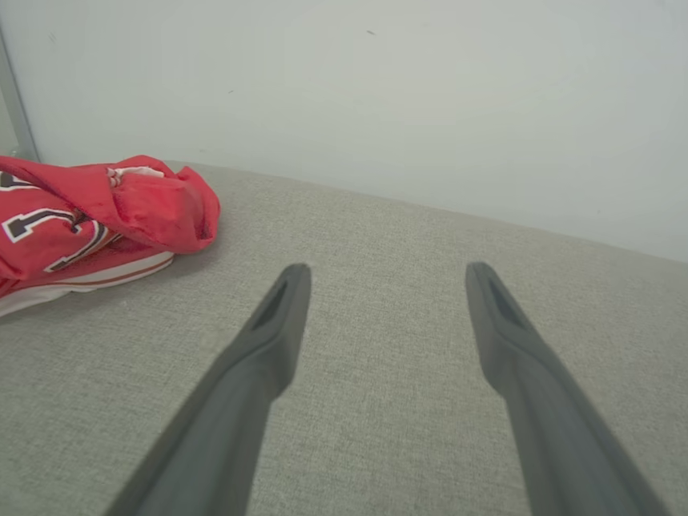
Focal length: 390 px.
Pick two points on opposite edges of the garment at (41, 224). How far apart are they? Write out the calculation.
Actual span: about 9.0 cm
Edge pixels: (21, 159), (64, 295)
Span in pixels = sqrt((64 - 21)^2 + (295 - 159)^2) = 143 px
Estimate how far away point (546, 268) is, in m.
0.38
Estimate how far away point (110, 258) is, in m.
0.26
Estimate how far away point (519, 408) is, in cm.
7.2
